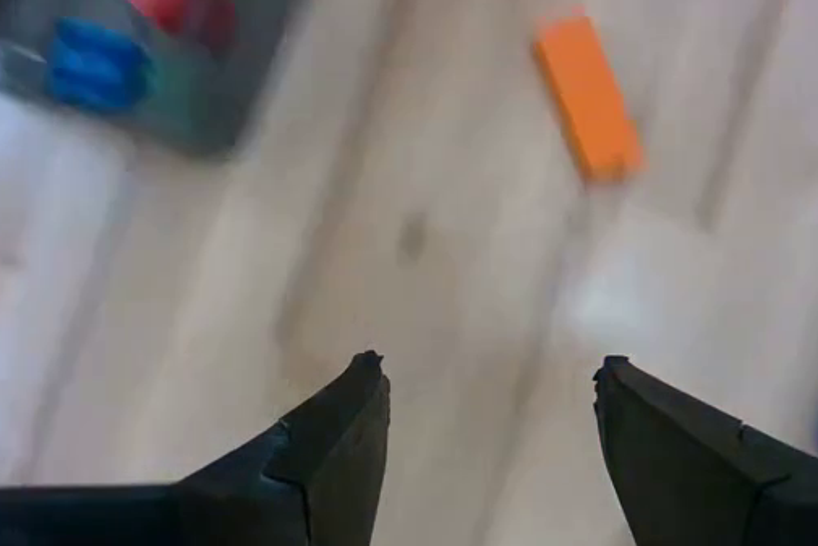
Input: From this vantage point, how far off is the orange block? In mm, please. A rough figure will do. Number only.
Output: 230
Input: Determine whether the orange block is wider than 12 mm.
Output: Yes.
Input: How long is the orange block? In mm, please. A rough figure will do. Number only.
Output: 73
